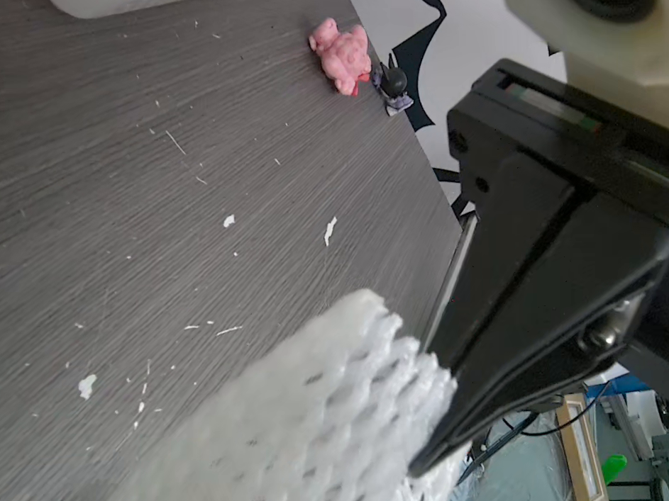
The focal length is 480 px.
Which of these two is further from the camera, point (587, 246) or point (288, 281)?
point (288, 281)

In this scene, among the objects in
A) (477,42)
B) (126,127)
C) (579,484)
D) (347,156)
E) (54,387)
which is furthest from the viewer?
(579,484)

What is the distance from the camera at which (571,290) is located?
107 millimetres

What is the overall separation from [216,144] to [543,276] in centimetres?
28.6

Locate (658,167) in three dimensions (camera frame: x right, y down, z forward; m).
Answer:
(0.084, -0.020, 0.116)

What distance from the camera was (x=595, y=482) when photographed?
2.539 feet

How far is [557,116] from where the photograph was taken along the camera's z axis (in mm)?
129

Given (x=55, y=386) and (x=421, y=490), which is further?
(x=55, y=386)

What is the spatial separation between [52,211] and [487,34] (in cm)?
55.8

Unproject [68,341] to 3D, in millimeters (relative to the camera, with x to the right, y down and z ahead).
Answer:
(-123, 41, 235)

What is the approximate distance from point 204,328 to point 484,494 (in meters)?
0.379

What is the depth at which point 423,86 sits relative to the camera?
0.683 metres

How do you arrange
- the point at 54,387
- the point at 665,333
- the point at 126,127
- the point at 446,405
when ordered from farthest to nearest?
the point at 126,127
the point at 54,387
the point at 665,333
the point at 446,405

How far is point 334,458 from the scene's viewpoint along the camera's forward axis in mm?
96

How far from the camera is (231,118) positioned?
1.224 feet

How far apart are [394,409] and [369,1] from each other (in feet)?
2.182

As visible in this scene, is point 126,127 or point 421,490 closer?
point 421,490

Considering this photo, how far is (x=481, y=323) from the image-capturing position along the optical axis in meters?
0.115

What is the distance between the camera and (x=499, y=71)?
0.482 feet

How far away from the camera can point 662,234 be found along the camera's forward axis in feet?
0.336

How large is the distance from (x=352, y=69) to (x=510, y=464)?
0.480m

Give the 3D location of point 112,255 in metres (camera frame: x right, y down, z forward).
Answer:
(-0.116, 0.003, 0.266)

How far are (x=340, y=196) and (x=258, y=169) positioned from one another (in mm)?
103
